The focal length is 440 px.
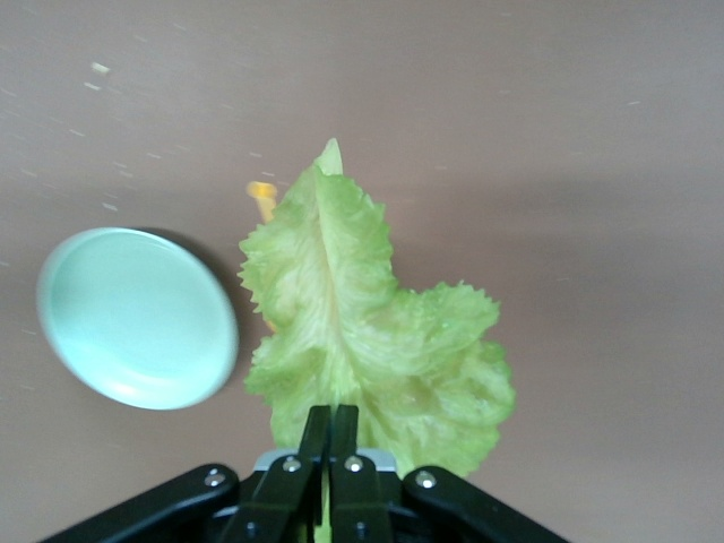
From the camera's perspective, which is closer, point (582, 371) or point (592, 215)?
point (592, 215)

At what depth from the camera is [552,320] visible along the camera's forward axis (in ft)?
1.37

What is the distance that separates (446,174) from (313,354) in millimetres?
255

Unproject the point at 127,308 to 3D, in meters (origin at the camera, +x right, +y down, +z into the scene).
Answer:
(-0.247, 0.036, 0.452)

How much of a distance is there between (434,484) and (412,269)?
31.4cm

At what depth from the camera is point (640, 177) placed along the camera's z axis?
0.37 metres

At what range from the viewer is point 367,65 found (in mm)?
361

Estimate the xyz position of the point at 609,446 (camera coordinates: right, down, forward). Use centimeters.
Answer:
(25.9, 18.3, 45.9)

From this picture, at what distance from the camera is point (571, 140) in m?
0.36

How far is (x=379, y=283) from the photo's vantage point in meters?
0.17

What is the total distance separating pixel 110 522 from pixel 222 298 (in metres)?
0.34

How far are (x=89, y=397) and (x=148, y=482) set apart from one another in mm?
131

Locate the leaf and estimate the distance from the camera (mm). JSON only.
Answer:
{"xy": [369, 341], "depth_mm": 171}

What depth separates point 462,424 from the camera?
174 mm

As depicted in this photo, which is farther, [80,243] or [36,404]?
[36,404]

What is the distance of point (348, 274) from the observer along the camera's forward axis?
0.18 meters

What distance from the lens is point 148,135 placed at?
0.40 m

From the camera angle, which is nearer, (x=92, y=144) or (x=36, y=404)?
(x=92, y=144)
